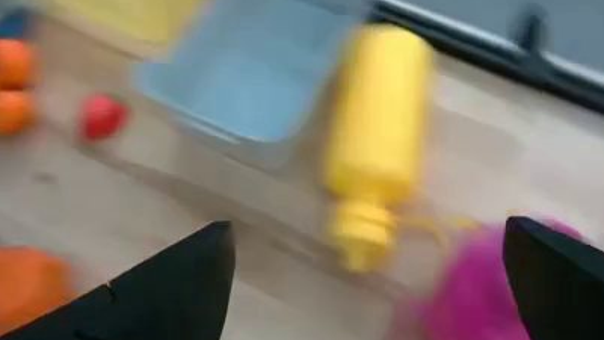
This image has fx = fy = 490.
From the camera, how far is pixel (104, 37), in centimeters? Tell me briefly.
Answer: Pixel (104, 37) appears at a camera distance of 51.3 centimeters.
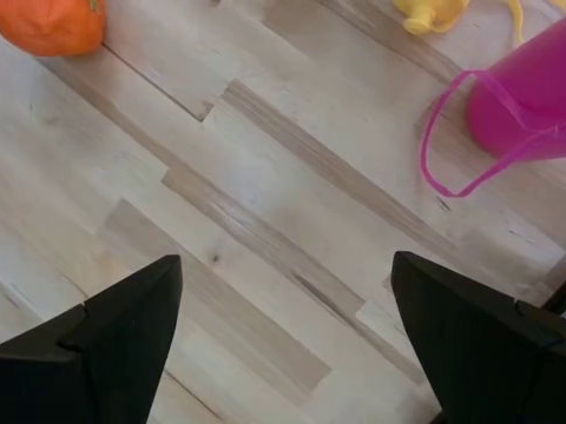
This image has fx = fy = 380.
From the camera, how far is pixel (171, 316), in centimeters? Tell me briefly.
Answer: Pixel (171, 316) appears at a camera distance of 9.5 centimeters.
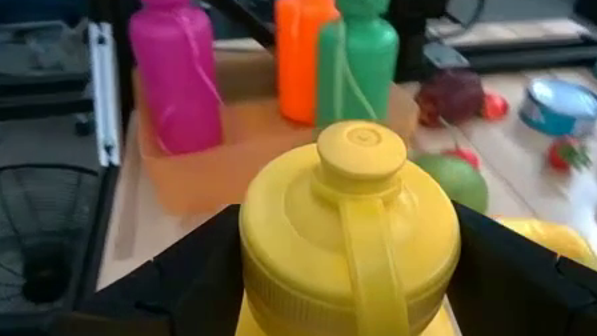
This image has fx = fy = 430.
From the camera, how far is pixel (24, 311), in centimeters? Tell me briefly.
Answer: Pixel (24, 311) appears at a camera distance of 94.3 centimeters.
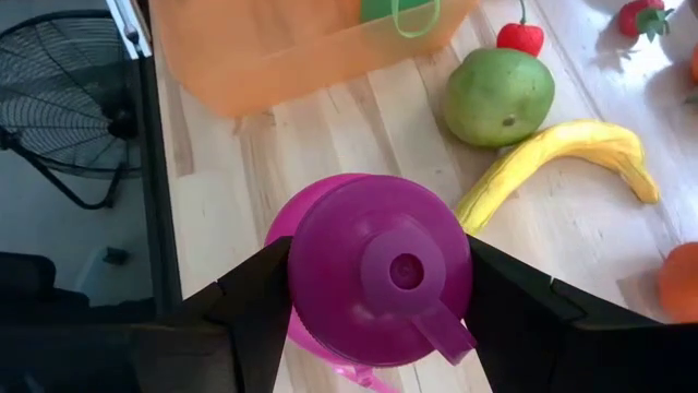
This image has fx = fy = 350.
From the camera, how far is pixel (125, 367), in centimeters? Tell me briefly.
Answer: Pixel (125, 367) appears at a camera distance of 3.7 centimeters.
